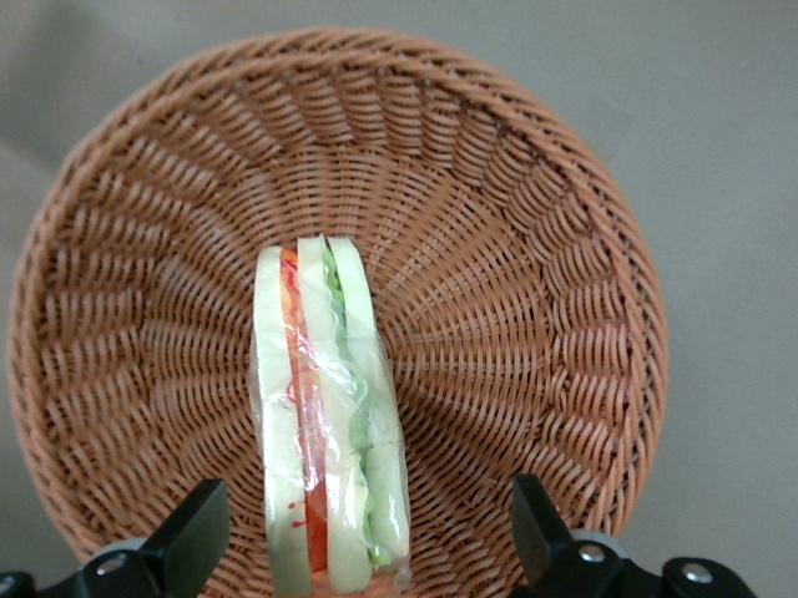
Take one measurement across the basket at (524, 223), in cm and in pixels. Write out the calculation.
True span ~ 28.7 cm
Edges: (13, 313), (665, 313)
Span in the image = 665 - 13 = 652 px
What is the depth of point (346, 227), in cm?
24.8
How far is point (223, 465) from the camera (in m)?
0.26
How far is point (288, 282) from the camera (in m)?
0.20
